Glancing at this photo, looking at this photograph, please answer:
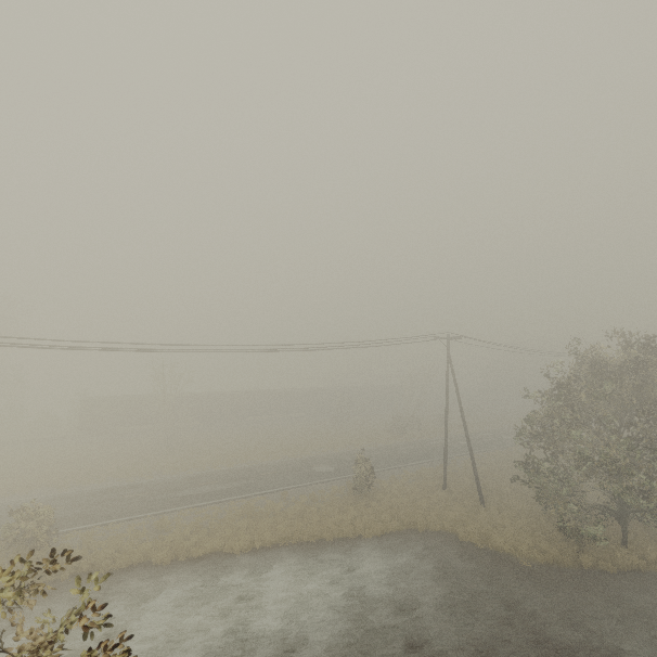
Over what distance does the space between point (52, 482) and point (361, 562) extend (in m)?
26.8

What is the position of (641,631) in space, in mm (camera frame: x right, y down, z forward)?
(11917, 11645, 13087)

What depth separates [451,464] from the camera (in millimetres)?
33666

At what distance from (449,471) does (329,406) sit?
3088 centimetres

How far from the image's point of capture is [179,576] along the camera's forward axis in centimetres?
1627

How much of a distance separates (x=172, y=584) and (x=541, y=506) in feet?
75.9

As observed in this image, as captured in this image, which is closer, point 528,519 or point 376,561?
point 376,561

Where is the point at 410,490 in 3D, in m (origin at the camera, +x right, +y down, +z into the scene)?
(6.31, 12.71, 26.56)

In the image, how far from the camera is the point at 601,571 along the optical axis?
1679 cm

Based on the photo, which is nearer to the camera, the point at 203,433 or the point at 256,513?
the point at 256,513

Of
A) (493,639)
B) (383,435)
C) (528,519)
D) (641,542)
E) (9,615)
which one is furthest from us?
(383,435)

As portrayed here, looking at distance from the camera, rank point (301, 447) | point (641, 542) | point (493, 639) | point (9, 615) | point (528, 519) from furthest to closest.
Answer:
point (301, 447) → point (528, 519) → point (641, 542) → point (9, 615) → point (493, 639)

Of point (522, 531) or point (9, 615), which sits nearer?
point (9, 615)

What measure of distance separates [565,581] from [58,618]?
72.5 ft

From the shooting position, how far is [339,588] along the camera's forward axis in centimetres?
1558

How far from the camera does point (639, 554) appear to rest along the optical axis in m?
17.7

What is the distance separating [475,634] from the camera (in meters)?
12.8

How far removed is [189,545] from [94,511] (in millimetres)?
8504

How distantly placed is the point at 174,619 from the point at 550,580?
662 inches
